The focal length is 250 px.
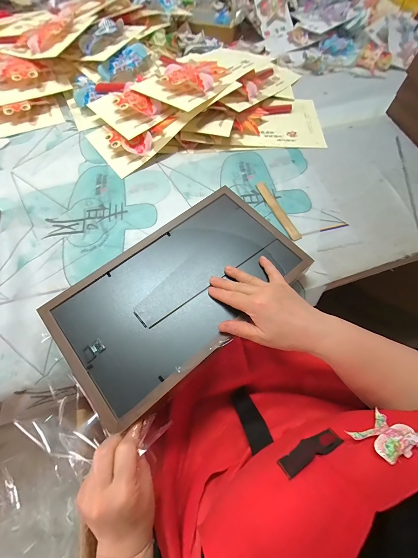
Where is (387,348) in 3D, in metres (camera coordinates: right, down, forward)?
(0.218, 0.085, 0.303)

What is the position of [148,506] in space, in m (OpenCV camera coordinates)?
(-0.063, 0.236, 0.257)

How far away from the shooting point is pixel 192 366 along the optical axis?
30.8 cm

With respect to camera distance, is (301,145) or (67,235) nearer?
(67,235)

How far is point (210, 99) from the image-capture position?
506mm

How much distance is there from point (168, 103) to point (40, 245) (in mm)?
378

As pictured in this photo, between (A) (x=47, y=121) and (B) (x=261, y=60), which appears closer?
(A) (x=47, y=121)

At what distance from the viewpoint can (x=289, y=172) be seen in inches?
20.39

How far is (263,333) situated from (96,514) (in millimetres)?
235

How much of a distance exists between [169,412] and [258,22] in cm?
114.6

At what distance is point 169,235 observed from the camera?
395mm

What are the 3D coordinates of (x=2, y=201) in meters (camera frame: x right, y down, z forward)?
(-0.400, -0.149, 0.479)

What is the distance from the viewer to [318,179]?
0.517 meters

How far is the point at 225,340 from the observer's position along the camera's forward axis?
32.7 cm

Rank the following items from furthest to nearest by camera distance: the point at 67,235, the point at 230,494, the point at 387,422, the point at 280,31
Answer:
the point at 280,31 → the point at 67,235 → the point at 230,494 → the point at 387,422

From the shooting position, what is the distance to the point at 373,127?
60.4cm

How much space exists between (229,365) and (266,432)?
0.121 meters

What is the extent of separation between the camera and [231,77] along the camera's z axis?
0.540 m

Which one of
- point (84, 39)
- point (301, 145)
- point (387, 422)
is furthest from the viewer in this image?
point (84, 39)

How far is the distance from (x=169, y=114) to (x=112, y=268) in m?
0.379

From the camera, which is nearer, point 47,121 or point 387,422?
point 387,422

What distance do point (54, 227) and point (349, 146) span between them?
656 mm

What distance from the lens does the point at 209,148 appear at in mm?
545
